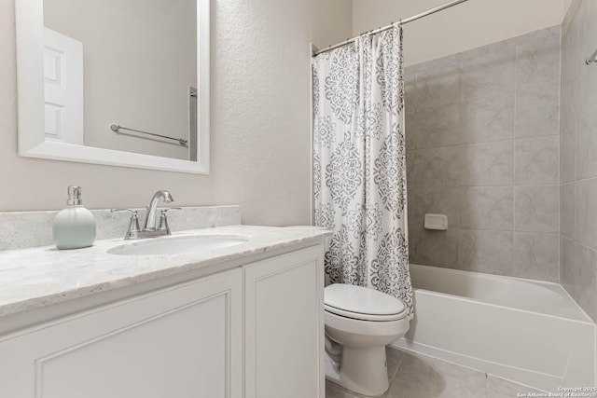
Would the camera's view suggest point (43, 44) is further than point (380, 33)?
No

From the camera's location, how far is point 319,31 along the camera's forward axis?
2002 millimetres

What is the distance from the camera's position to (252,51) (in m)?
1.42

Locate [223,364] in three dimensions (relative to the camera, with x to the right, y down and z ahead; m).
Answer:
(-0.17, 0.38, 0.63)

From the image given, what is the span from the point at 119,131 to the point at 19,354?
30.6 inches

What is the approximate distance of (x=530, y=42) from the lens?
6.16ft

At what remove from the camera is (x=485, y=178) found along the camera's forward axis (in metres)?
2.03

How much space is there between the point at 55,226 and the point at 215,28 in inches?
41.0

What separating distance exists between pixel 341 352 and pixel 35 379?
135 centimetres

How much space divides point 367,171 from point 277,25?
3.28 ft

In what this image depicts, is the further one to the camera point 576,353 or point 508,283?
point 508,283

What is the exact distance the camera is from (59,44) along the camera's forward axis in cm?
81

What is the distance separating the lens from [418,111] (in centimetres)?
230

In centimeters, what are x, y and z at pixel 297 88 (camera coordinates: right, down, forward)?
(-1, -71, 175)

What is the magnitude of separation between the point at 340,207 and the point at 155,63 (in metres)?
1.22

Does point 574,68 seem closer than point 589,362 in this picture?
No

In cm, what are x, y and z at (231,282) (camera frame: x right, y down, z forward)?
(-16, 20, 65)

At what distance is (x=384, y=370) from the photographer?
1.33 metres

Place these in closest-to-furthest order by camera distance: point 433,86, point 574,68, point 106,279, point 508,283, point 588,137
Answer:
point 106,279, point 588,137, point 574,68, point 508,283, point 433,86

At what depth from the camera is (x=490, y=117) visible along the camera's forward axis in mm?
2006

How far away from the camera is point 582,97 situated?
1.39m

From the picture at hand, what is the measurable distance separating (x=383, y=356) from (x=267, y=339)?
846mm

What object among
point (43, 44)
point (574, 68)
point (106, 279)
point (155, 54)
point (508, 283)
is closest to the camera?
point (106, 279)
